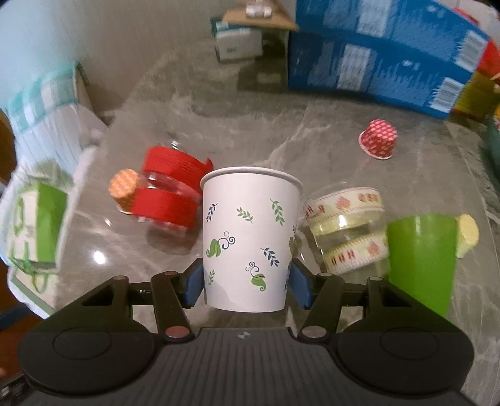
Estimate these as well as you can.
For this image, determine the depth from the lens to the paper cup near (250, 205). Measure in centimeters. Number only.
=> 11.7
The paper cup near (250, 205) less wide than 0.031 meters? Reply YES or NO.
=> NO.
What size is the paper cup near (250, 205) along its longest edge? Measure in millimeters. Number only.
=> 75
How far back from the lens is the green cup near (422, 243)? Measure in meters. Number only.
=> 0.143
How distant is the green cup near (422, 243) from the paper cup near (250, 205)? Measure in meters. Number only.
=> 0.140
